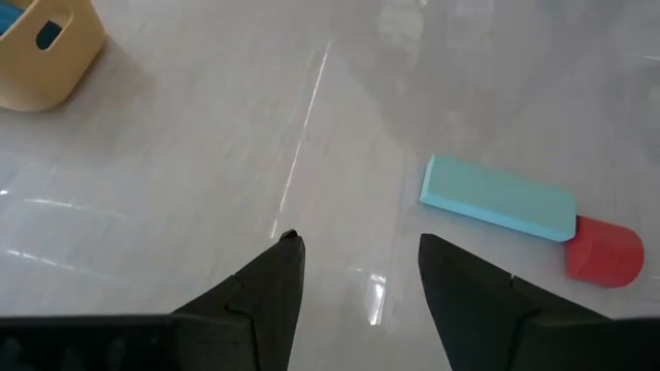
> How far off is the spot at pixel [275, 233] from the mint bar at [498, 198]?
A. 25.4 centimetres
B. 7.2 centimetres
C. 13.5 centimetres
C
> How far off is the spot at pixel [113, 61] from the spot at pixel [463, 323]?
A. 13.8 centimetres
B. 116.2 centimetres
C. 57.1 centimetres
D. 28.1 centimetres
D
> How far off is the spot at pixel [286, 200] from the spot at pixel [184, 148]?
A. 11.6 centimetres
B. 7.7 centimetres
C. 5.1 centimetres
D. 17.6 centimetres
B
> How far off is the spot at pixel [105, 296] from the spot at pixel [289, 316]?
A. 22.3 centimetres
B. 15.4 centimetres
B
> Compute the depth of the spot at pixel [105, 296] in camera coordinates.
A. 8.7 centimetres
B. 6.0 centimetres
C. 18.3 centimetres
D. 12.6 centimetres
C
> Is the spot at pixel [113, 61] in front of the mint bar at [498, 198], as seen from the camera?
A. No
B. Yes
A
